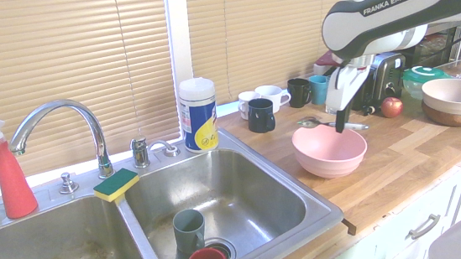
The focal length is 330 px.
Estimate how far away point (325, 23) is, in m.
0.573
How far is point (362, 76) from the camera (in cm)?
75.2
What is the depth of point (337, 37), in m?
0.547
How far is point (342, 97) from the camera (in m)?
0.655
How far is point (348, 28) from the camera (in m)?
0.527
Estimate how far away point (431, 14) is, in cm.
41.8
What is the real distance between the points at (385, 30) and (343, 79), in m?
0.177
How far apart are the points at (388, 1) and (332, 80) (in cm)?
21.9
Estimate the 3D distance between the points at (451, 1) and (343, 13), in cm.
16.0
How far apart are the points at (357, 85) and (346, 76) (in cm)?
10.6
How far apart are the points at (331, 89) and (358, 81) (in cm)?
11.6
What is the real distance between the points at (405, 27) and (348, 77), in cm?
20.6
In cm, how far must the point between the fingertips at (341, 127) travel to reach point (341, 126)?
1.4
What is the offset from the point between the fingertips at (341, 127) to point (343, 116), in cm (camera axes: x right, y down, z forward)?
-0.7, -2.9, -3.4
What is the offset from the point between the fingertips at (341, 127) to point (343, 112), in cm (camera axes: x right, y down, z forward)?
-1.0, -3.7, -3.8
